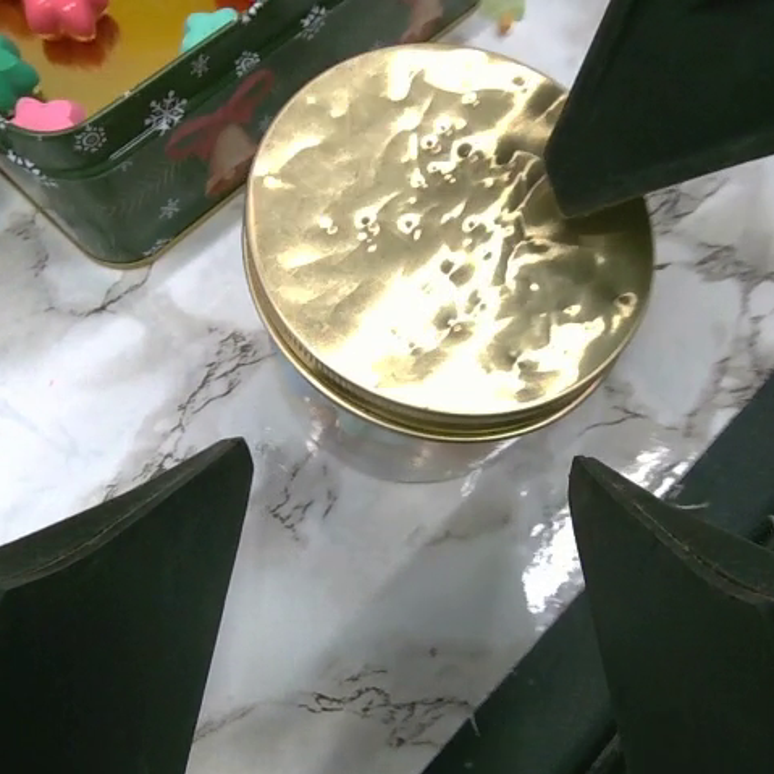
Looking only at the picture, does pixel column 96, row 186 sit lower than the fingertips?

Nope

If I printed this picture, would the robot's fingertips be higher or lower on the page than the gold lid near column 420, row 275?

Lower

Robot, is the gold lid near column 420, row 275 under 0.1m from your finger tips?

Yep

